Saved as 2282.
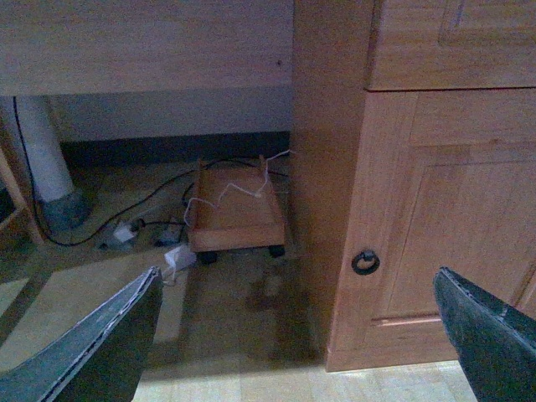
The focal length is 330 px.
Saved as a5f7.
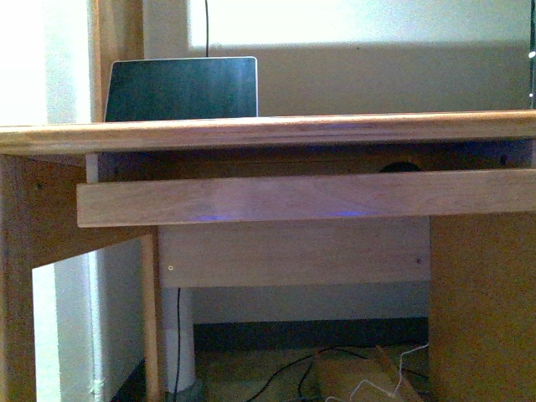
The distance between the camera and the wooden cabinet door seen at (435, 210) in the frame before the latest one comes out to 44.5 cm.
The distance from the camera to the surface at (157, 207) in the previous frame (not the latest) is 130.9 cm.
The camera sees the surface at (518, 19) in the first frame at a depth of 33.0 cm.
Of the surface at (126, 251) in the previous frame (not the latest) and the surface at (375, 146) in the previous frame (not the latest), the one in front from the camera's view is the surface at (375, 146) in the previous frame (not the latest).
